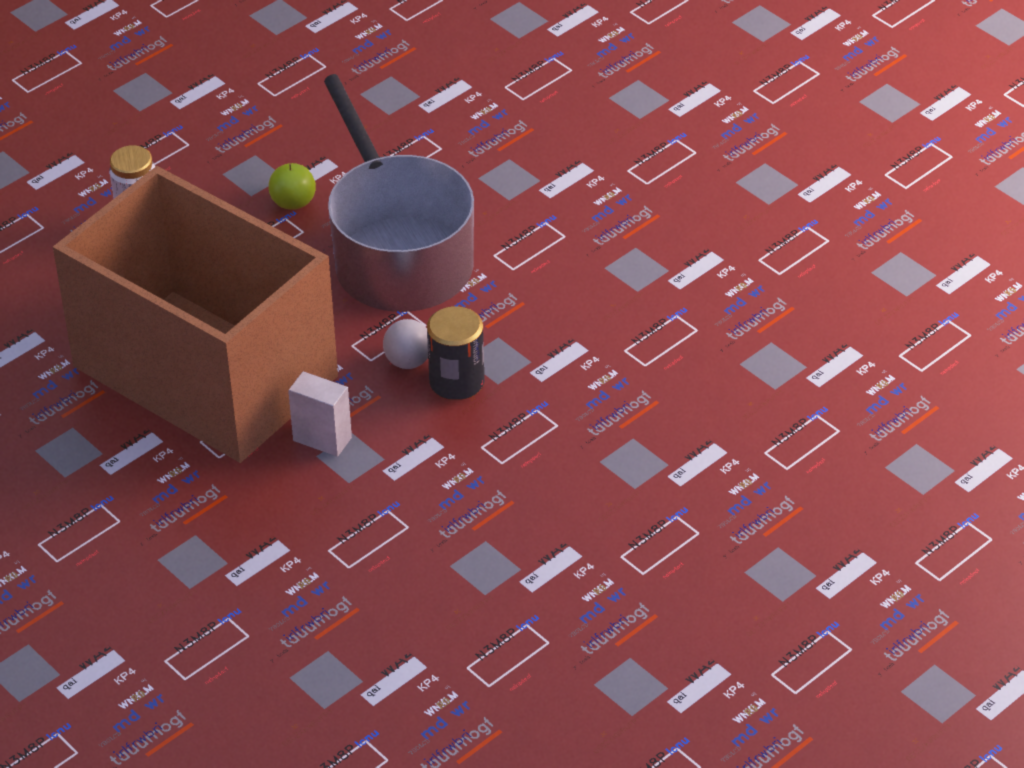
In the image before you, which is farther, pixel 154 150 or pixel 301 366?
pixel 154 150

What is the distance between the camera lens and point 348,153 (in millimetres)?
4180

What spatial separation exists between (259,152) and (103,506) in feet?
2.35

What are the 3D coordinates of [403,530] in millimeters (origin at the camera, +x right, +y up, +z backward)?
(-139, -187, -3658)

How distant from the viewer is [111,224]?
3.79 metres

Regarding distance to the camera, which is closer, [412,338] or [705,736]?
[705,736]

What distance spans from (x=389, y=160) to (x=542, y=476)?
1.824 feet

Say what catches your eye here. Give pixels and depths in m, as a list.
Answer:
- pot (399, 224): 4.063 m
- can (455, 353): 3.753 m

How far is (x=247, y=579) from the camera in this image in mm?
3604

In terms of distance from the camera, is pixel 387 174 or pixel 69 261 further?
pixel 387 174

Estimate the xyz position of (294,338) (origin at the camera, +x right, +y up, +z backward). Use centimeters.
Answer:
(-28.3, 5.9, -372.0)

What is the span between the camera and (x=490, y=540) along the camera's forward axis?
364.4 cm

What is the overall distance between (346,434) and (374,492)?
97mm

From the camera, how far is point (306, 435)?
12.306 feet

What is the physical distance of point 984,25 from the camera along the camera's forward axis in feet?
14.34

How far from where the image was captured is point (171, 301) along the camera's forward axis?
395.9cm

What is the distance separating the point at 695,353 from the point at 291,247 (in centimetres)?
57.4

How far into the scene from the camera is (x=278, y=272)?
12.388 feet
